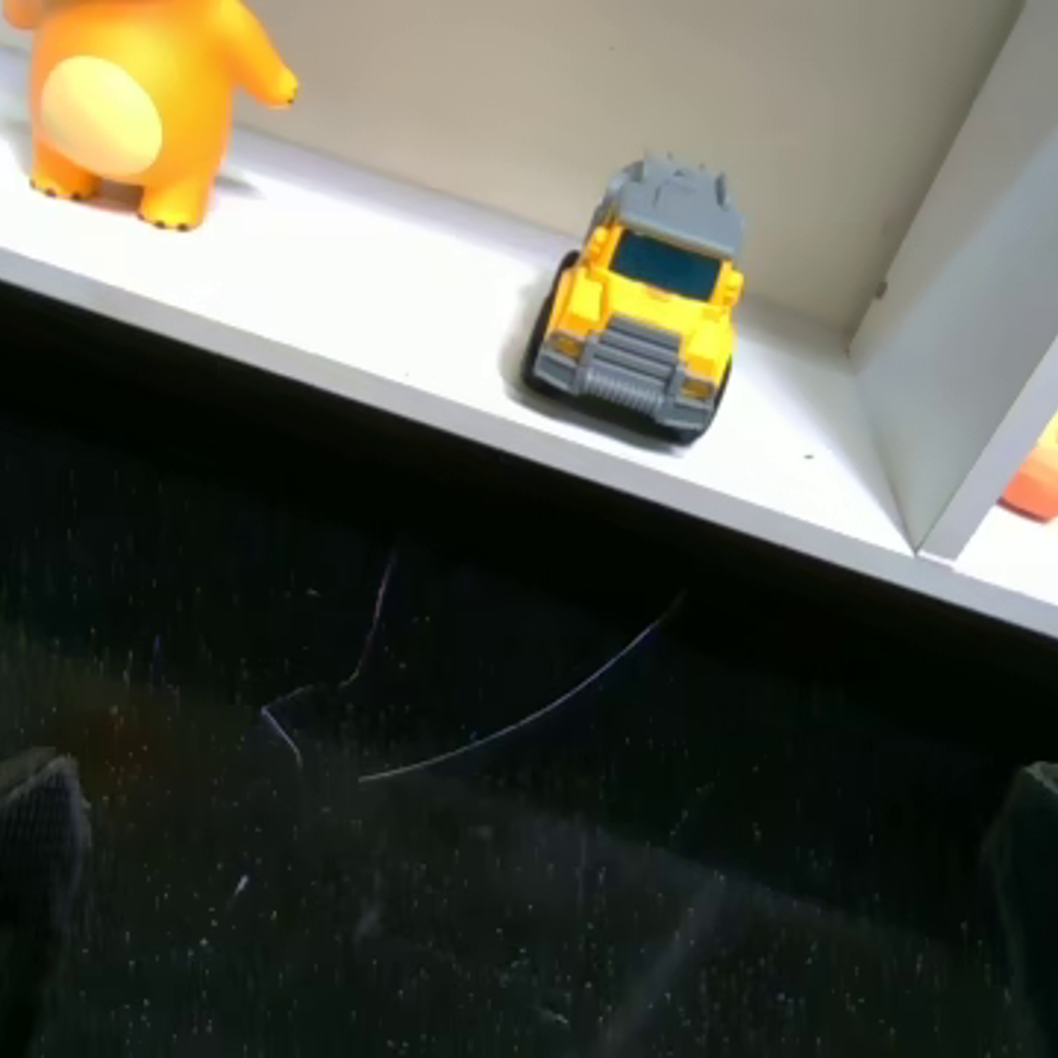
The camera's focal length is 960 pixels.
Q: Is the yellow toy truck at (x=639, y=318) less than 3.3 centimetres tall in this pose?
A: no
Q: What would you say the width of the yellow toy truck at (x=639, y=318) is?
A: 5.4 centimetres
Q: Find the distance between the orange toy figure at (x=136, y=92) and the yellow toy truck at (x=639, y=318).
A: 18.1 centimetres
